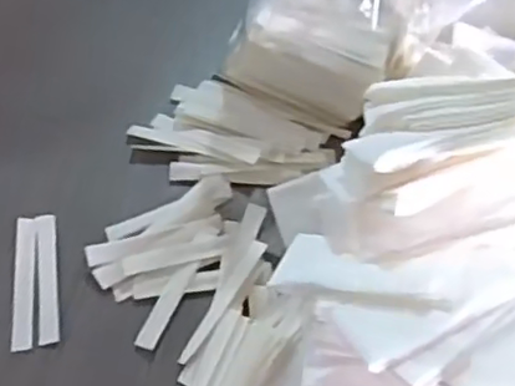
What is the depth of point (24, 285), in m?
0.492
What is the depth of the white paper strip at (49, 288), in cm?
49.7
